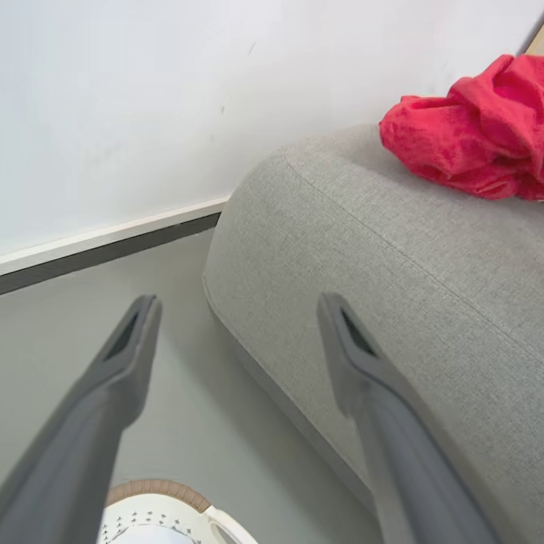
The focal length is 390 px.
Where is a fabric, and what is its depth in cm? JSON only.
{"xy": [501, 140], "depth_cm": 33.0}
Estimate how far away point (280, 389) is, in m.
0.482
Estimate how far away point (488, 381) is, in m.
0.297
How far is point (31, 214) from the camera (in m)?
0.539
